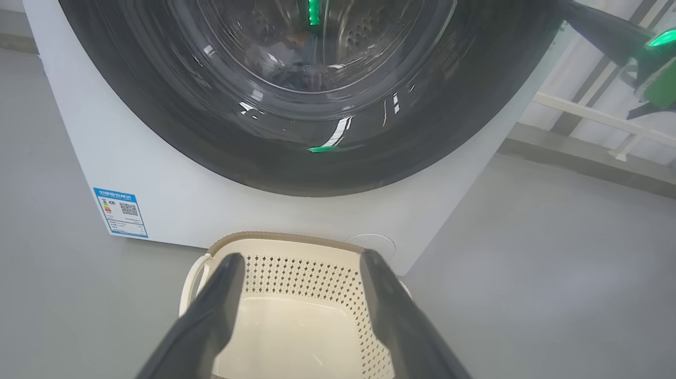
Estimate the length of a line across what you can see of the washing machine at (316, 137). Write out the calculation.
Actual size ~ 57.3 cm
Opposite edges: (70, 137), (504, 137)
Size in the image = 504 - 70 = 434 px
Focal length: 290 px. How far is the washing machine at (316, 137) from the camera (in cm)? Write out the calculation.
Distance from the camera = focal length * actual size / size in the image = 290 * 57.3 / 434 = 38.3 cm
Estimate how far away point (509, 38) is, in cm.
25.1
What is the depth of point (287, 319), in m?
0.489
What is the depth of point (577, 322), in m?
0.599
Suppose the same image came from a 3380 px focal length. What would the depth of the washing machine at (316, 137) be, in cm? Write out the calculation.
Distance from the camera = focal length * actual size / size in the image = 3380 * 57.3 / 434 = 446.3 cm
